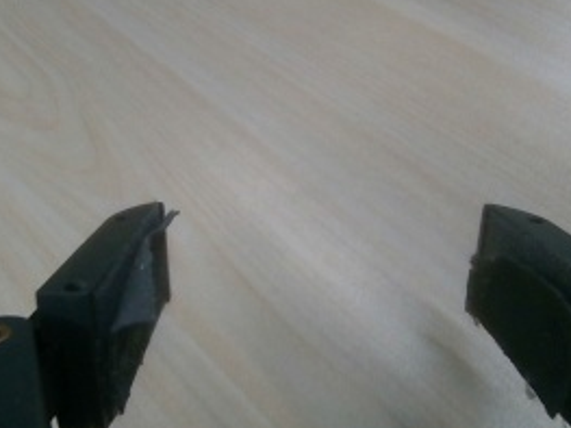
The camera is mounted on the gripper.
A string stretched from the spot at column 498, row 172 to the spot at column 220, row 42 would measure 0.11 metres.
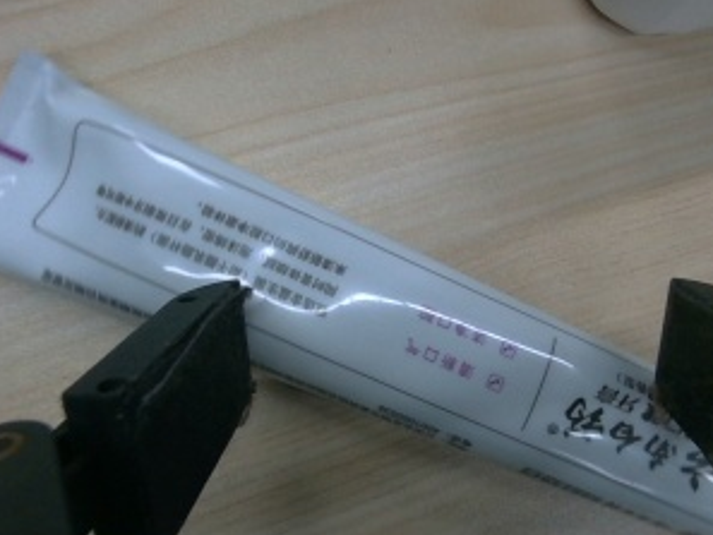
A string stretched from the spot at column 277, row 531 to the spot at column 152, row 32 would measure 0.12 metres.
